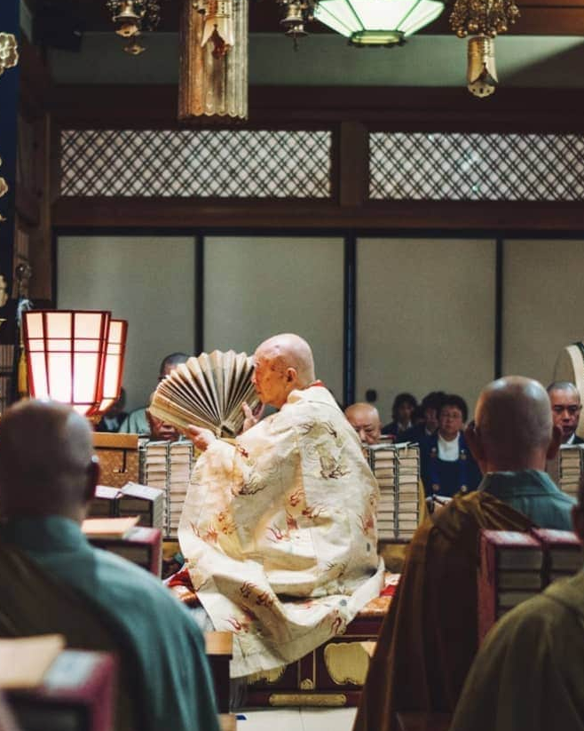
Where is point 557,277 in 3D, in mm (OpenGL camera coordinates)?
(1744, 576, -9635)

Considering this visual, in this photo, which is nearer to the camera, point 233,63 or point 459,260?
point 233,63

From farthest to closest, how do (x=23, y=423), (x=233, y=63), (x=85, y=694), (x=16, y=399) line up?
(x=16, y=399) → (x=233, y=63) → (x=23, y=423) → (x=85, y=694)

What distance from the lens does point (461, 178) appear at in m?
9.55

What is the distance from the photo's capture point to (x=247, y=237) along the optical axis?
9.52 metres

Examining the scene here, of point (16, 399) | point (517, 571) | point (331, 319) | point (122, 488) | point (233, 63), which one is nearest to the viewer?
point (517, 571)

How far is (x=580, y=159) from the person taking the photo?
9.65 m

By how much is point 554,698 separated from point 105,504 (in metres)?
1.72

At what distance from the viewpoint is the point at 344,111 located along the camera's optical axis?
9530 millimetres

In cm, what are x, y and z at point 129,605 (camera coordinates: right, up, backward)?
(-22, -33, -197)

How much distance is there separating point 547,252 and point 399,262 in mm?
971

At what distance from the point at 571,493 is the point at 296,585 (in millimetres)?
1373

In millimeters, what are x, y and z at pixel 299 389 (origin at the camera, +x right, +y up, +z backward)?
(27, -88, -5333)

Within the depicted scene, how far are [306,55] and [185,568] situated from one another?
5258 mm

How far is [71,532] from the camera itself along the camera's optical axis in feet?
6.66

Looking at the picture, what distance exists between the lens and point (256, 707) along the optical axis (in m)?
5.04

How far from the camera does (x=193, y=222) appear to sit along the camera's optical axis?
941 centimetres

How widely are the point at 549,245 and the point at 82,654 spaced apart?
840 cm

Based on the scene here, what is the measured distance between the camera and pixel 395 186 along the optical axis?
31.3ft

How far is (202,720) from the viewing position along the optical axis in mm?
2054

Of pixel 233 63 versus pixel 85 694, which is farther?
pixel 233 63

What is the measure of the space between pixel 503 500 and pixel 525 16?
7115 millimetres

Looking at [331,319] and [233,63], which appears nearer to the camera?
[233,63]
